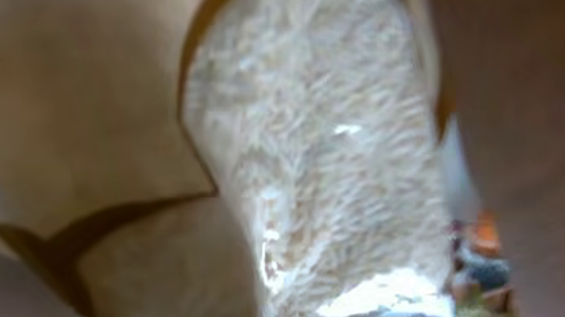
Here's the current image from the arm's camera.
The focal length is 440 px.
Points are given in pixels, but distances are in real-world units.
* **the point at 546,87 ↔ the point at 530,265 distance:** 2 inches
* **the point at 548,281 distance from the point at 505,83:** 3 inches
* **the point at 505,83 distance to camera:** 5 inches
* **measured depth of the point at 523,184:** 6 inches
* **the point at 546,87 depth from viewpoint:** 5 inches
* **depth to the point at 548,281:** 6 inches
